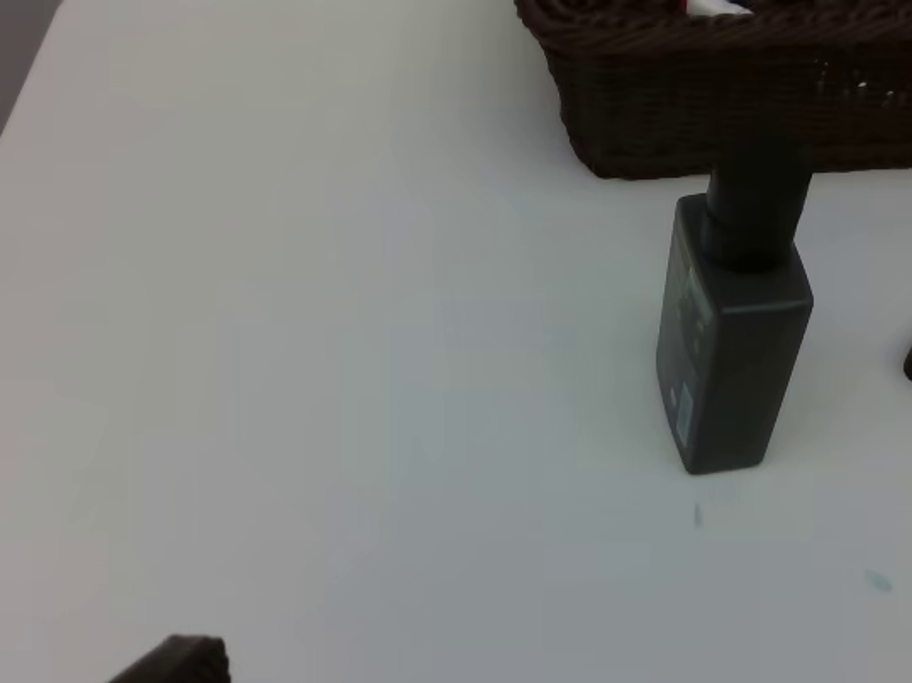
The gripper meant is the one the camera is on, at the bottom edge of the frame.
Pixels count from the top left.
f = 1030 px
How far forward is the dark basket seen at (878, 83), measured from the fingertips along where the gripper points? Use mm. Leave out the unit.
384
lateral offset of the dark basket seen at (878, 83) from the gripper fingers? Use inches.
right 5.7
